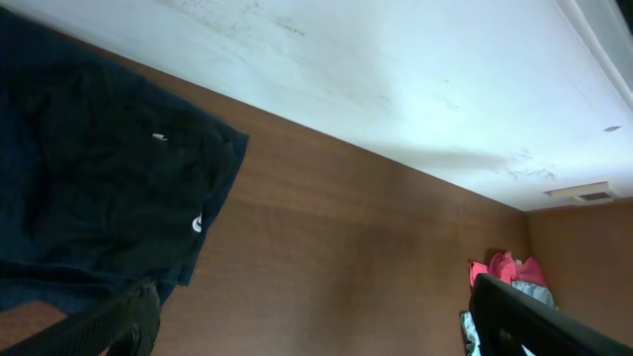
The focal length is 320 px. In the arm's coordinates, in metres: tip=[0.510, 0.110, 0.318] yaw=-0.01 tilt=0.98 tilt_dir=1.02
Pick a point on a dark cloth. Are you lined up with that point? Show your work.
Dark cloth: pixel (38, 50)
Going straight down, the gripper lands at: (128, 287)
Gap right in the image ~ -0.123 m
Gap up in the image ~ 0.215 m
Image right, in the arm's axes = (cos(yaw), sin(yaw)) = (cos(-0.01), sin(-0.01)) = (1.000, -0.010)
Image up, in the arm's axes = (-sin(yaw), cos(yaw)) = (0.010, 1.000)
Move = gap right * image right + gap up * image up = -0.123 * (1.000, -0.010) + 0.215 * (0.010, 1.000) = (-0.121, 0.216) m
Target = tip + move = (0.510, 0.110) + (-0.121, 0.216) = (0.389, 0.326) m
Length of the move = sqrt((-0.121)**2 + 0.216**2) = 0.248 m
Lined up (within 0.02 m)? 0.248 >= 0.02, so no
